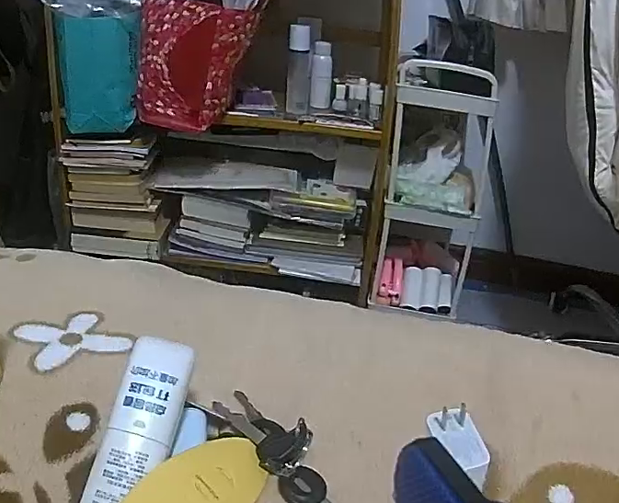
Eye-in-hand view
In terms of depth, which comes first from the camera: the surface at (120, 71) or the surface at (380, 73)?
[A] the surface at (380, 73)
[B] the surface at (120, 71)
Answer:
B
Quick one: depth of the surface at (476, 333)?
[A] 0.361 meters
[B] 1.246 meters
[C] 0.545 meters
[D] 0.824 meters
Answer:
C
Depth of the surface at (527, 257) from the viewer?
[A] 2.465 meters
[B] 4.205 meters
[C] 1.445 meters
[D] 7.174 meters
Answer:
C
